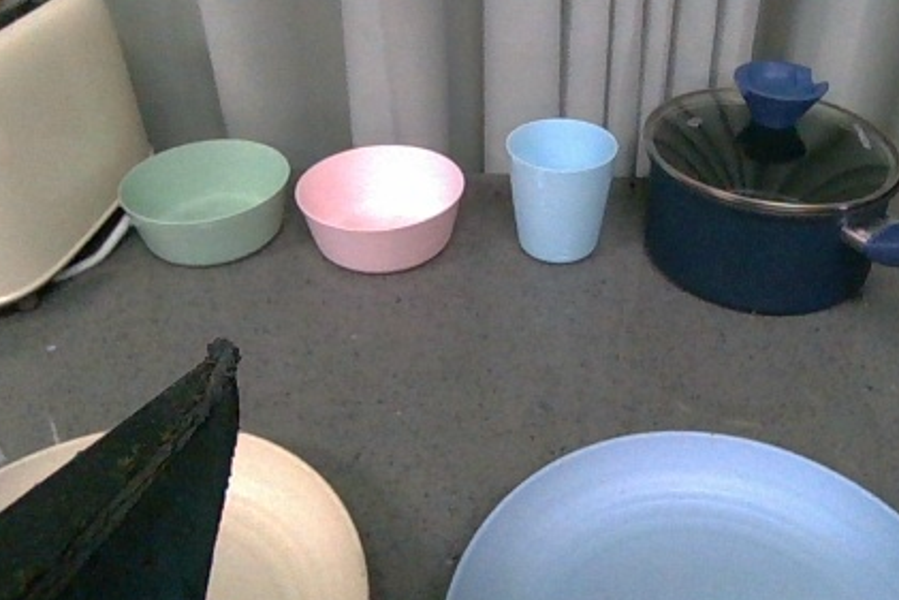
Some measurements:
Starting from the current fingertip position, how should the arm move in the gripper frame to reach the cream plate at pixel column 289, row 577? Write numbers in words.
Left: eleven centimetres; down: twenty-six centimetres; forward: sixteen centimetres
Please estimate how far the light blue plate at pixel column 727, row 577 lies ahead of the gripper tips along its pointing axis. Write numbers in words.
Seventeen centimetres
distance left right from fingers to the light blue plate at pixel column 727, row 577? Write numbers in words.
Right: nine centimetres
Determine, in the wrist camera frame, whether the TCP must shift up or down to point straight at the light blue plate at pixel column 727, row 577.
Down
